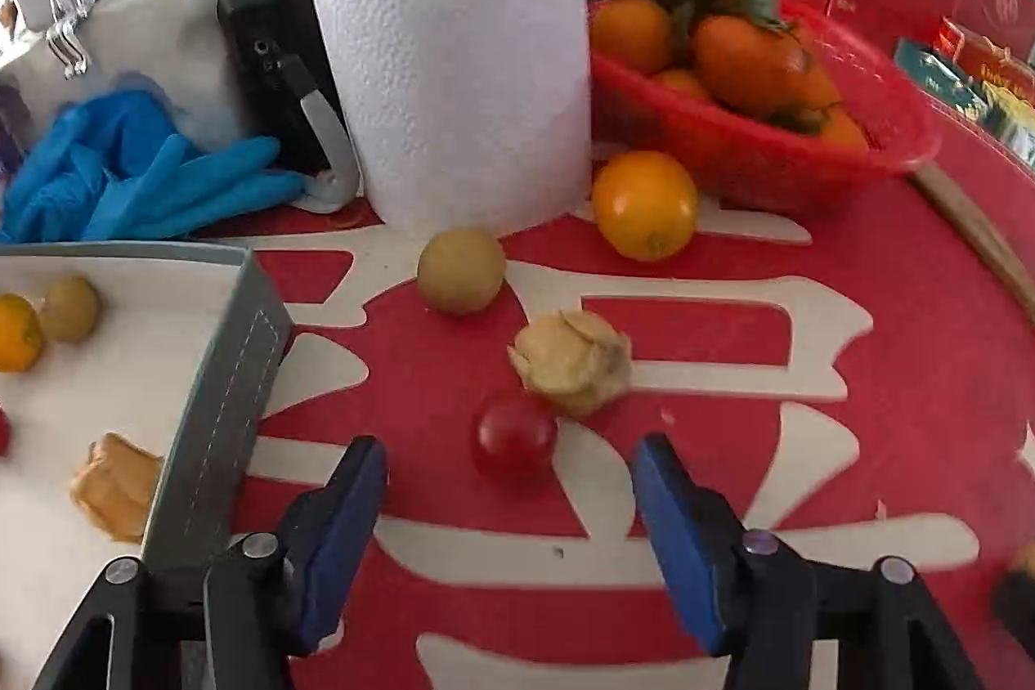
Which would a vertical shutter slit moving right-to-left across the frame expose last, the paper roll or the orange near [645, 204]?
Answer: the paper roll
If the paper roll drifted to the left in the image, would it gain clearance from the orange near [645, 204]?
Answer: yes
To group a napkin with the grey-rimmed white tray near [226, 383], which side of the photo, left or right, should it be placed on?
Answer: left
